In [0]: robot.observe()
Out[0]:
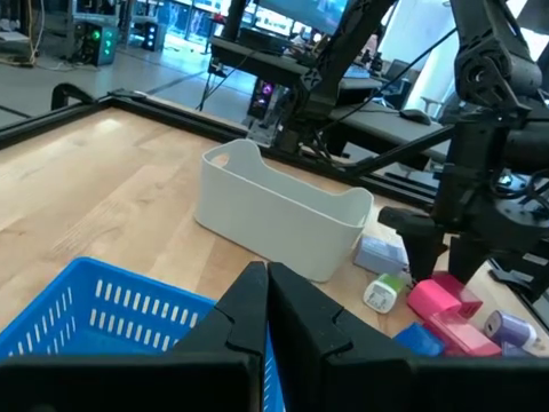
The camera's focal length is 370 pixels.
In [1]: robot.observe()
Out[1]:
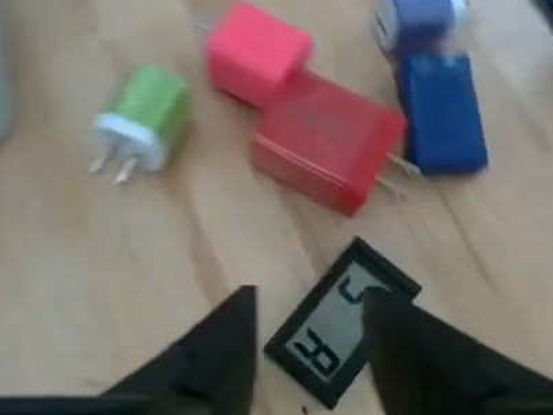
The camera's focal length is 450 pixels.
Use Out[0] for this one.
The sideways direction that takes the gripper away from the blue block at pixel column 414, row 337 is left.
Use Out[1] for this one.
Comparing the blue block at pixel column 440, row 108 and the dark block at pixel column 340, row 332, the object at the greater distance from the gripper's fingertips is the blue block.
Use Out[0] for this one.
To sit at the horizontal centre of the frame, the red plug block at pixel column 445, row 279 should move left.
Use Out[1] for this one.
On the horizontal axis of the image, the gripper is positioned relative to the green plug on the right.
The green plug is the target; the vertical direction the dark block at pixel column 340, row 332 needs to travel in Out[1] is up.
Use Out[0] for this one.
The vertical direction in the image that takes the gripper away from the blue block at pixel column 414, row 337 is up.
